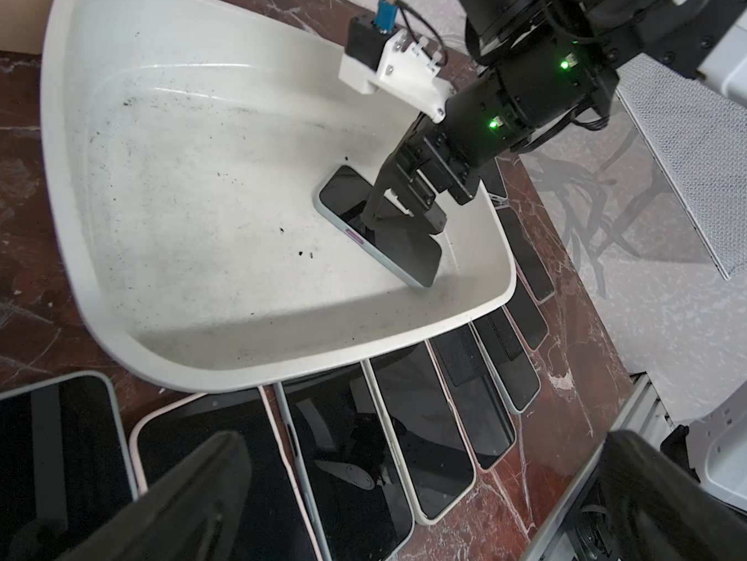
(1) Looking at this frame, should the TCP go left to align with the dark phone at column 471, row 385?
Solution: no
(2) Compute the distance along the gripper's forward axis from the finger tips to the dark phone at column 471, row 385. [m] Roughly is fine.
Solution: 0.22 meters
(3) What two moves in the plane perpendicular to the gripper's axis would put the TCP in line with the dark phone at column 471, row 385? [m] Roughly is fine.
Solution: right: 0.05 meters, down: 0.21 meters
